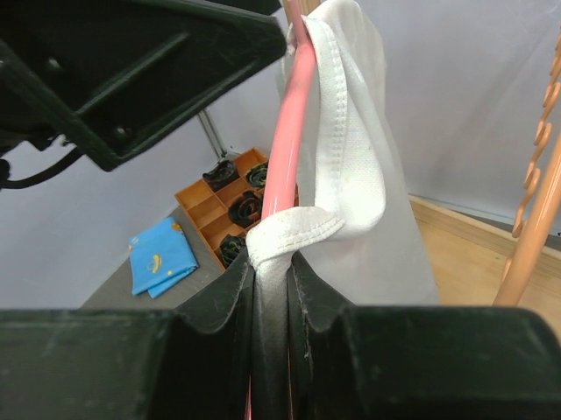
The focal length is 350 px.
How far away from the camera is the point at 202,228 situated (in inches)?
31.99

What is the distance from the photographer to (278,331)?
0.110m

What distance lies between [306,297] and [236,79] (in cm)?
8.9

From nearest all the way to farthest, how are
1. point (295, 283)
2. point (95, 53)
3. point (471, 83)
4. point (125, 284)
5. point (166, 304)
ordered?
point (295, 283)
point (95, 53)
point (471, 83)
point (166, 304)
point (125, 284)

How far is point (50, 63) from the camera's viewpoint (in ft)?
0.387

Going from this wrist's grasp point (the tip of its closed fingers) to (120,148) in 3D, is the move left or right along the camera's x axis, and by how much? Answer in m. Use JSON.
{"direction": "left", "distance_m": 0.059}

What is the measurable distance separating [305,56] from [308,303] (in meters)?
0.120

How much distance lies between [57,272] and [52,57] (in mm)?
842

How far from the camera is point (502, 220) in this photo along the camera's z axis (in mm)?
688

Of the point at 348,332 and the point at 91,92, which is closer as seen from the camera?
the point at 348,332

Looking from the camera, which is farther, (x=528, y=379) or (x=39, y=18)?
(x=39, y=18)

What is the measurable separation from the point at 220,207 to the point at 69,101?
30.81 inches

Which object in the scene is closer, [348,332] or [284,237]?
[348,332]

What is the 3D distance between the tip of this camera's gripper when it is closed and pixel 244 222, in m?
0.628

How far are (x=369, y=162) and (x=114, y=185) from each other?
0.835 meters

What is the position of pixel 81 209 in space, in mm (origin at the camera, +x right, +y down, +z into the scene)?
(-463, -10, 817)

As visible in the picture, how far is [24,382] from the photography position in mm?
30

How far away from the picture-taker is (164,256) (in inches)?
32.66

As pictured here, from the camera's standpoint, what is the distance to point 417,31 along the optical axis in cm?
54.1

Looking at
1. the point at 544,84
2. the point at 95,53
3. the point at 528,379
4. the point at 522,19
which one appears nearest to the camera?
the point at 528,379

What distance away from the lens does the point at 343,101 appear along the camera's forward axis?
0.162 m

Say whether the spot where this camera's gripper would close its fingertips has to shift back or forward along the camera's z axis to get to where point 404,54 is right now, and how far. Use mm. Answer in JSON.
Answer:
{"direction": "forward", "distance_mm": 427}

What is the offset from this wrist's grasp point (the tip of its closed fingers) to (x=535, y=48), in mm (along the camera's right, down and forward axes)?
(361, -247, 322)

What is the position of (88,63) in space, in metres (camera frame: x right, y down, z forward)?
(-0.068, -0.055, 0.124)

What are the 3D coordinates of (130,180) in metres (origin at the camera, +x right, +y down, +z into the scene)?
(-0.380, -0.087, 0.895)

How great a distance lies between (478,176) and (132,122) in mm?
696

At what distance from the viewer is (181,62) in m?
0.128
